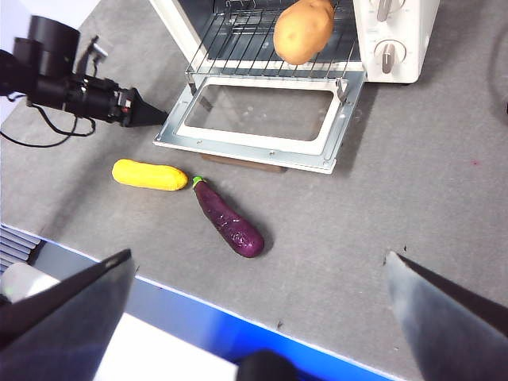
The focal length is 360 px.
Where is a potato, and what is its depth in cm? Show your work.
Pixel: (304, 27)
Edges: (275, 32), (331, 32)
Size in pixels = 331 - 275 = 56 px
True size ≈ 7.0 cm
Distance = focal length * true size / size in pixels = 360 * 7.0 / 56 = 45.0 cm
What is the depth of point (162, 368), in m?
0.418
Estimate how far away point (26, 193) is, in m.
0.648
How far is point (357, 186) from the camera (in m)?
0.451
